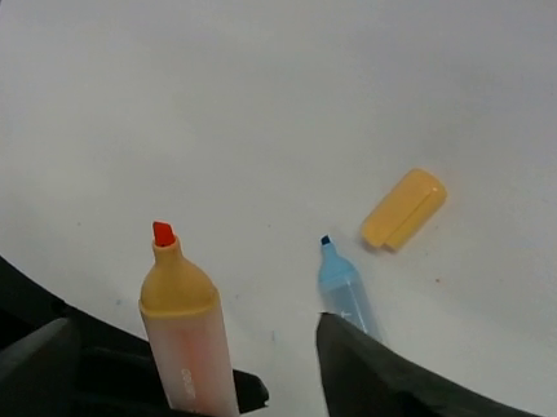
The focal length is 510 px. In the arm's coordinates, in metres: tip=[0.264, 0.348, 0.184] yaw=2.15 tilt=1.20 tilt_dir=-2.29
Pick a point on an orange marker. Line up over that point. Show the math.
Orange marker: at (181, 313)
Where the gripper would land: (196, 327)
Offset right in the picture: about 0.001 m
Offset up in the picture: about 0.003 m
Picture right, in the arm's axes = (cos(yaw), sin(yaw)) = (cos(2.15), sin(2.15)) = (-0.547, 0.837)
Picture up, in the arm's axes = (-sin(yaw), cos(yaw)) = (-0.837, -0.547)
Move = offset right * picture right + offset up * picture up = 0.001 * (-0.547, 0.837) + 0.003 * (-0.837, -0.547) = (-0.003, -0.001) m
Target = tip + move = (0.264, 0.348) + (-0.003, -0.001) = (0.261, 0.347) m
Distance to move = sqrt((-0.003)^2 + (-0.001)^2) = 0.003 m
Already lined up (within 0.02 m)? 0.003 < 0.02, so yes
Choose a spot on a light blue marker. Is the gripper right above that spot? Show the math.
Light blue marker: at (343, 293)
Where the gripper would land: (196, 327)
Offset right in the picture: about -0.009 m, after correcting for the viewing angle (in raw pixels, the point is right of the landing spot)
Offset up in the picture: about 0.031 m
Picture right, in the arm's axes = (cos(yaw), sin(yaw)) = (cos(2.15), sin(2.15)) = (-0.547, 0.837)
Picture up, in the arm's axes = (-sin(yaw), cos(yaw)) = (-0.837, -0.547)
Move = offset right * picture right + offset up * picture up = -0.009 * (-0.547, 0.837) + 0.031 * (-0.837, -0.547) = (-0.021, -0.024) m
Target = tip + move = (0.264, 0.348) + (-0.021, -0.024) = (0.243, 0.324) m
Distance to move = sqrt((-0.021)^2 + (-0.024)^2) = 0.032 m
Lined up (within 0.02 m)? 0.032 >= 0.02, so no
